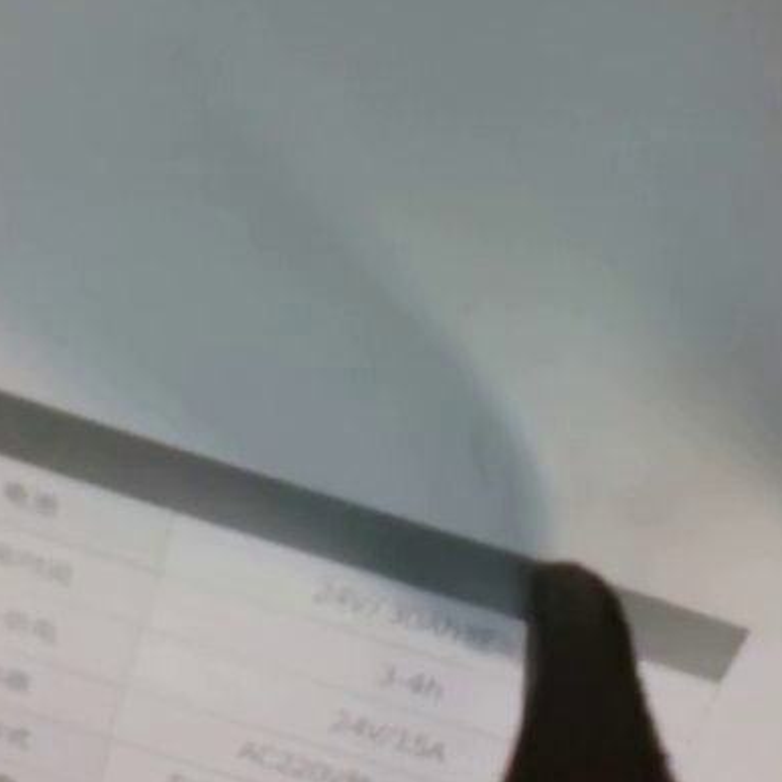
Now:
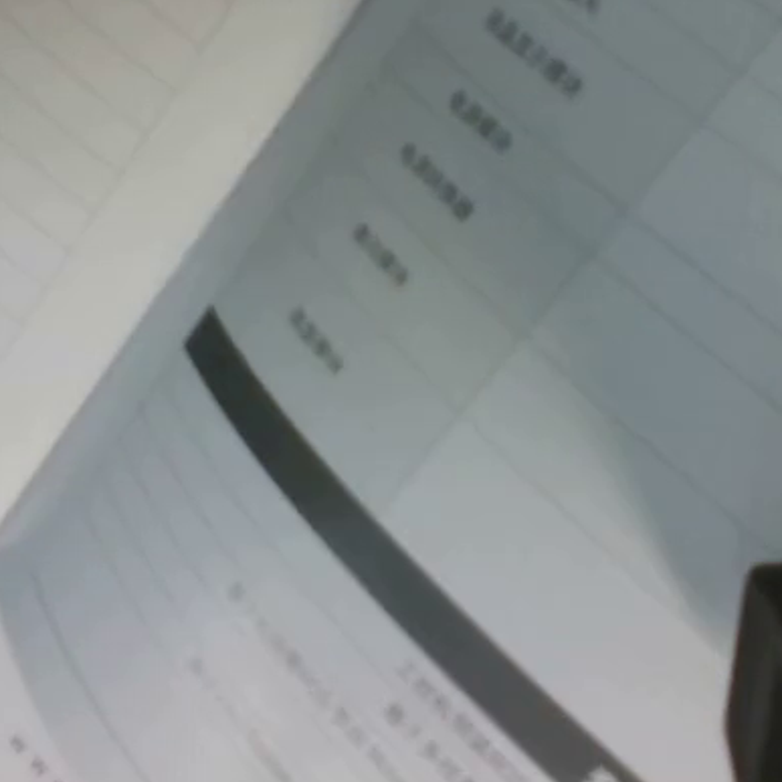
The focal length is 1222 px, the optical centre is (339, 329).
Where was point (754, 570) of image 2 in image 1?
on the gripper
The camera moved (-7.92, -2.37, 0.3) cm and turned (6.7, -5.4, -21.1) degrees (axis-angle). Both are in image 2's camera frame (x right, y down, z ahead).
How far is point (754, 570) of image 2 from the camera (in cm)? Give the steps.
In image 1: it moves with the camera, so can't triangulate
Depth by eye ~ 11.5 cm
